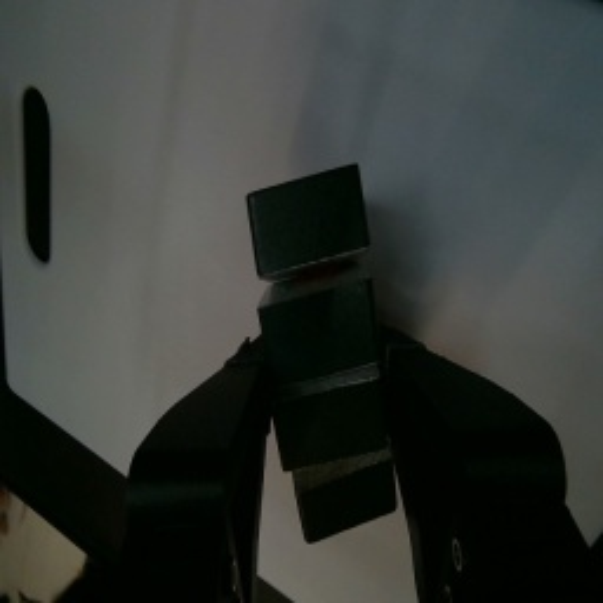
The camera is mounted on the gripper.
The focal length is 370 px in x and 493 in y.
I need to know which is nearer the camera, the roll or the board. Answer in a sentence.
Answer:
Of the board and the roll, the one nearer the lens is the roll.
The roll, length end to end? Answer in a sentence.
Answer:
The object referred to as the roll is roughly 1.4 inches long.
I need the actual distance from the board at (469, 142) to the roll at (314, 224), not the on-screen one. Tell me briefly.
Answer:
Straight-line distance, the board to the roll: 3.1 inches.
